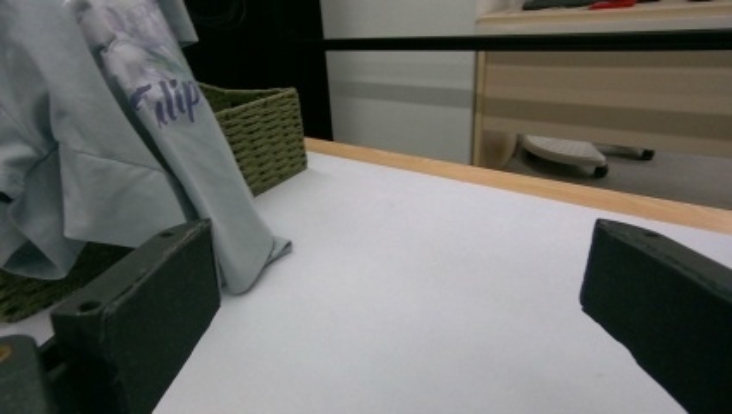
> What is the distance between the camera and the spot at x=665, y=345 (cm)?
about 7.1 cm
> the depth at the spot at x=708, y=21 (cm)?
about 94.6 cm
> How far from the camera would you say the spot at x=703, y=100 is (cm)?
about 108.2 cm
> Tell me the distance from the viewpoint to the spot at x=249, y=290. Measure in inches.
about 13.1 in
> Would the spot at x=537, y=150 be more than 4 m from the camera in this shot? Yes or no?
no
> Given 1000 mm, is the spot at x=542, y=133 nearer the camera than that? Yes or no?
no
